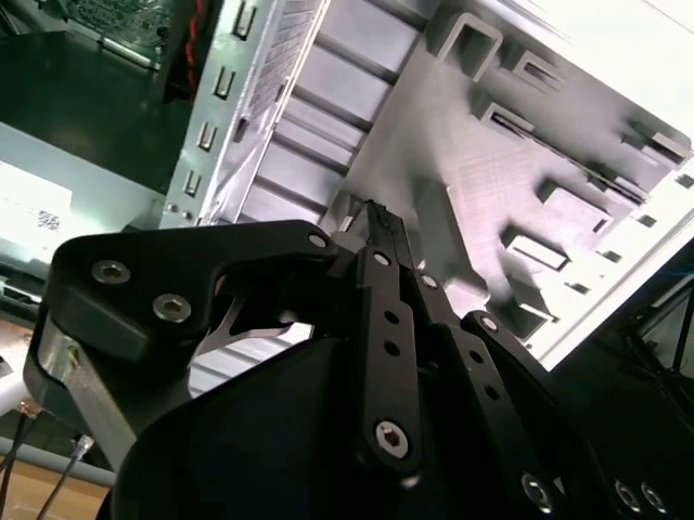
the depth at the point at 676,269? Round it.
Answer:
About 1.17 m from the camera.
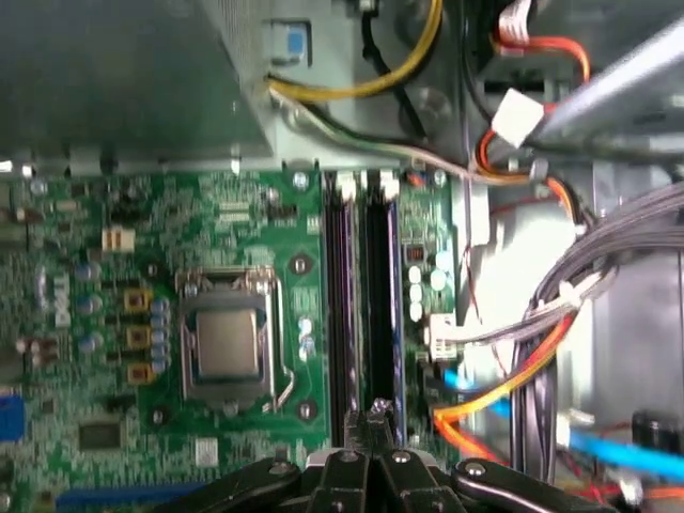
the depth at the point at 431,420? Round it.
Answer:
About 0.22 m from the camera.
